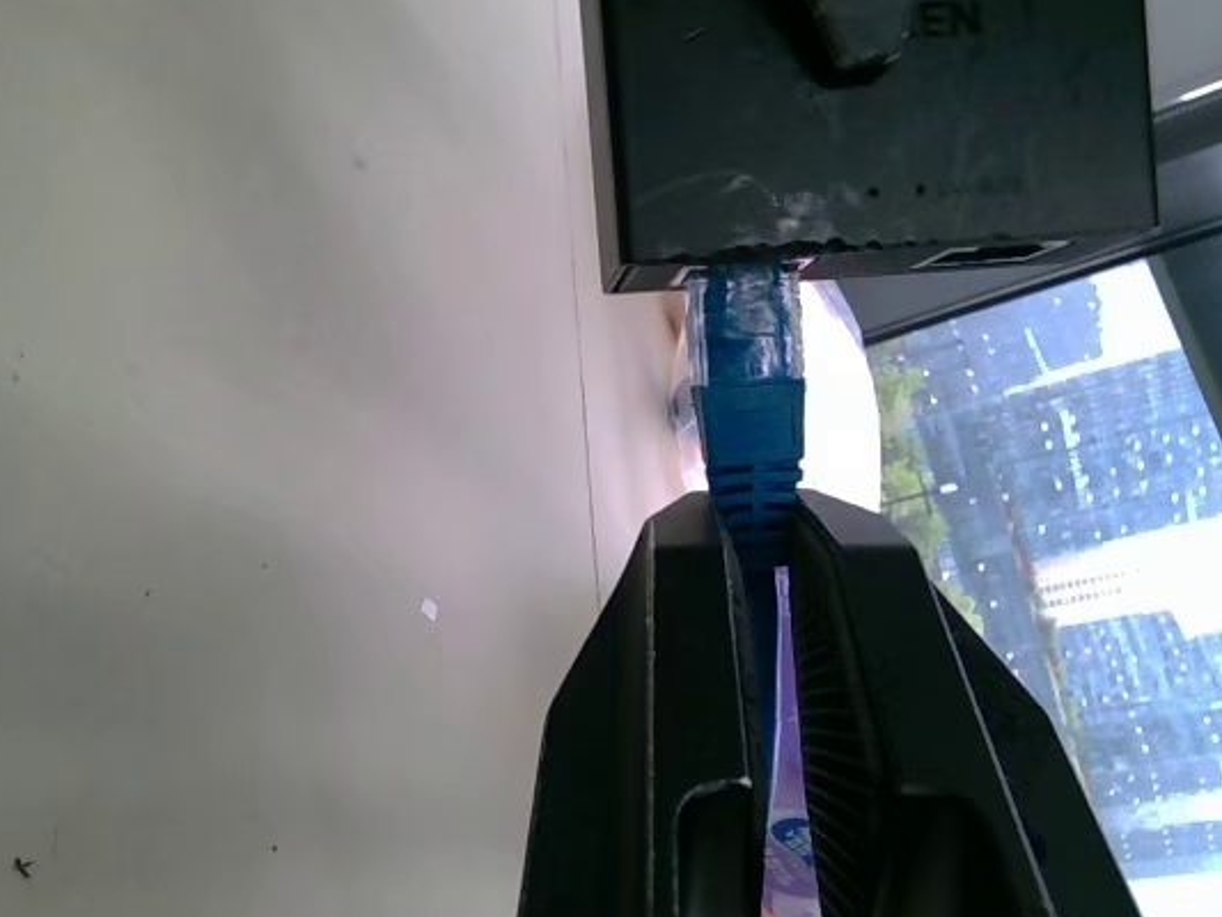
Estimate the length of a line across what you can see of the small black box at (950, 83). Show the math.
True span ≈ 5.0 cm
Opposite edges: (591, 105), (1147, 72)
Span in pixels = √((1147 - 591)² + (105 - 72)²) = 557 px
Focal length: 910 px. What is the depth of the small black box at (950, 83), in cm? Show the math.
Depth = focal length · true span / span in pixels = 910 · 5.0 / 557 = 8.2 cm
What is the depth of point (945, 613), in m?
0.075
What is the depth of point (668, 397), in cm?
44.5
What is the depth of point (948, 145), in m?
0.077
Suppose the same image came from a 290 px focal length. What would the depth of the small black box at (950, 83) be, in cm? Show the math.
Depth = focal length · true span / span in pixels = 290 · 5.0 / 557 = 2.6 cm
